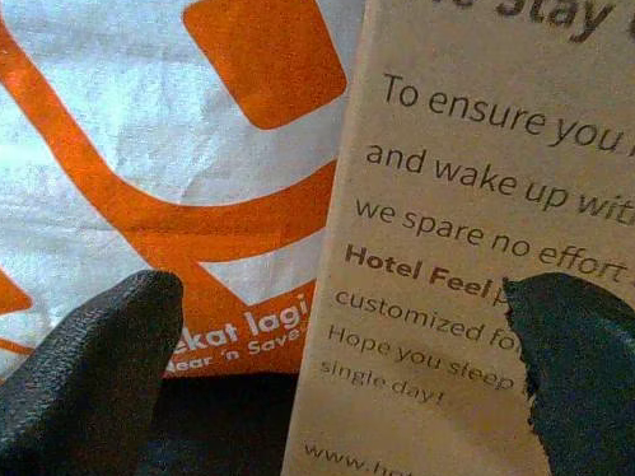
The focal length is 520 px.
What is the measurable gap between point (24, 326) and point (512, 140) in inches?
10.55

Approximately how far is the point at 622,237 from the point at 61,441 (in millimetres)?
119

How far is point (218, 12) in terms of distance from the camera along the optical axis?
195 mm

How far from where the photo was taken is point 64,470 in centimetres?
6.1

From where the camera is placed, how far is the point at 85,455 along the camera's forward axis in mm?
65

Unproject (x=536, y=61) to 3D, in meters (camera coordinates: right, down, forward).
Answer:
(0.044, -0.035, 0.104)

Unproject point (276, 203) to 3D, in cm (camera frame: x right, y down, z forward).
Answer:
(-2.0, -1.7, 25.0)

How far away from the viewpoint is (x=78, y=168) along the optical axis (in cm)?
22.6

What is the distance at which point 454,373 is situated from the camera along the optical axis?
152 millimetres

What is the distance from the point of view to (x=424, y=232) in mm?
130

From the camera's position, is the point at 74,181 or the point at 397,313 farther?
the point at 74,181

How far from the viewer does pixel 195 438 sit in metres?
0.314

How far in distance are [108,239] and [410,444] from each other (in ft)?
0.547

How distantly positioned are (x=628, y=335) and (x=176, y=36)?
7.19 inches

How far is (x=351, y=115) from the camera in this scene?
12.0 centimetres

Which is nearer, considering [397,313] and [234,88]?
[397,313]

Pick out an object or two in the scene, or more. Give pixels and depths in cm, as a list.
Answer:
- cardboard box (540, 260): 12.6 cm

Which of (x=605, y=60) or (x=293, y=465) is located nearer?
(x=605, y=60)
